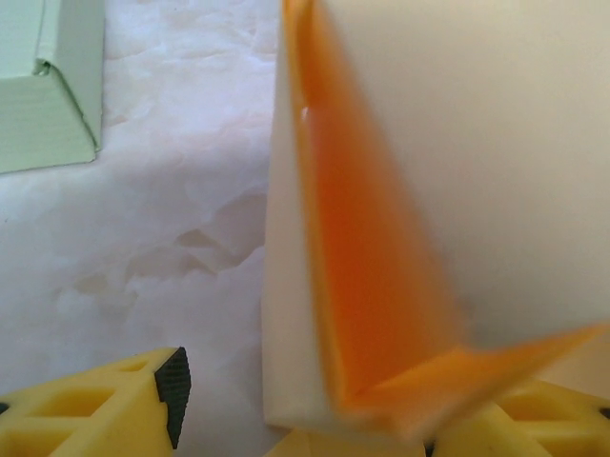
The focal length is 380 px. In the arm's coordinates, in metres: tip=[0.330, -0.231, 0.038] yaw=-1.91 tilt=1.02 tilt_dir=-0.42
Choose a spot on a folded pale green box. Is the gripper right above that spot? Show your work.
Folded pale green box: at (48, 86)
Spot straight below the gripper: (291, 386)
Gap right in the image ≈ -0.084 m
Gap up in the image ≈ 0.081 m
Image right, in the arm's axes = (cos(yaw), sin(yaw)) = (cos(-1.91), sin(-1.91)) = (-0.333, -0.943)
Image up, in the arm's axes = (-sin(yaw), cos(yaw)) = (0.943, -0.333)
Move = gap right × image right + gap up × image up = -0.084 × (-0.333, -0.943) + 0.081 × (0.943, -0.333) = (0.104, 0.052) m
New position = tip + move = (0.330, -0.231) + (0.104, 0.052) = (0.434, -0.179) m
Length of the move = √(0.104² + 0.052²) = 0.116 m
Lined up (within 0.02 m)? 0.116 ≥ 0.02, so no
